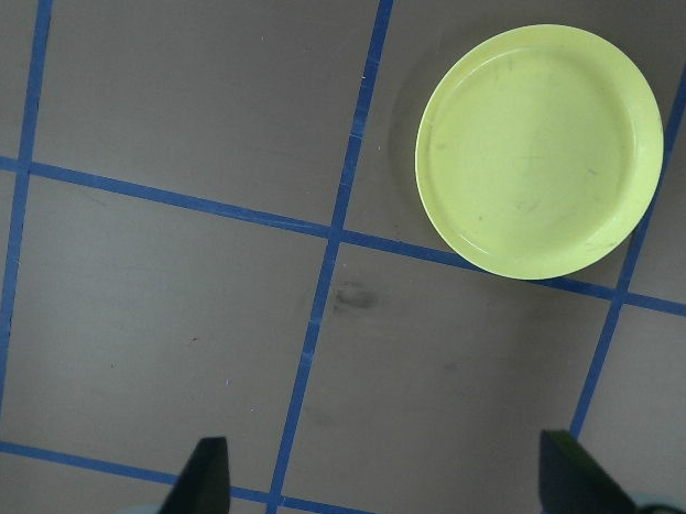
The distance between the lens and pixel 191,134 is 0.39 m.
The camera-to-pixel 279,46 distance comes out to 0.38 m.
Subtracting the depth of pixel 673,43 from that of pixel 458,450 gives 0.06 m.
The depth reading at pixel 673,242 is 0.41 m.
